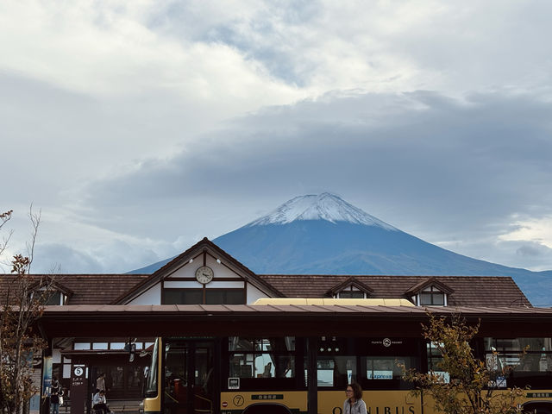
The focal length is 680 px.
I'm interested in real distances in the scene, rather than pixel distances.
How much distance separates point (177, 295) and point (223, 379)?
60.7 feet

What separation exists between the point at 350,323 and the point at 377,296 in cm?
2354

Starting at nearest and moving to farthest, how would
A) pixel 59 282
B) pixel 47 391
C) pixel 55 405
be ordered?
pixel 47 391 < pixel 55 405 < pixel 59 282

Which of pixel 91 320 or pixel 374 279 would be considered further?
pixel 374 279

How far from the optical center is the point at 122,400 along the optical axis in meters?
41.8

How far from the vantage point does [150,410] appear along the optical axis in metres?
16.4

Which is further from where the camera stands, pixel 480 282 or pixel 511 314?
pixel 480 282

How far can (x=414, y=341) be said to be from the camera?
624 inches

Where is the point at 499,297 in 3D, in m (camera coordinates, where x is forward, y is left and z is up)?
(40.03, -13.18, -5.36)

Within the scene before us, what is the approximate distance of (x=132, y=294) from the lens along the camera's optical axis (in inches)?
1286

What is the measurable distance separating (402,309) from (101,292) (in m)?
24.0

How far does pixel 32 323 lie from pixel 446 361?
800cm

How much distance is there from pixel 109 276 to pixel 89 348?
4945 millimetres

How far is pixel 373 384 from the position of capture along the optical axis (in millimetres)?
15305

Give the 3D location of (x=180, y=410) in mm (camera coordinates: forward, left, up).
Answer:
(16094, 2257, -4830)

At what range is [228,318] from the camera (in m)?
14.8

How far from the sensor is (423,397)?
1544 centimetres

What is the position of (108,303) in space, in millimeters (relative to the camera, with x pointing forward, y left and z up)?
(35250, 8700, -4987)

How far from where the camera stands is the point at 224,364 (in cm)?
1536

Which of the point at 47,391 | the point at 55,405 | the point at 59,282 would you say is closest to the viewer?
the point at 47,391

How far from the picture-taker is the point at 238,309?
15.0 meters

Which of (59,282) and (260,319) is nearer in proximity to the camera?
(260,319)

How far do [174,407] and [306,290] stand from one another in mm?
22433
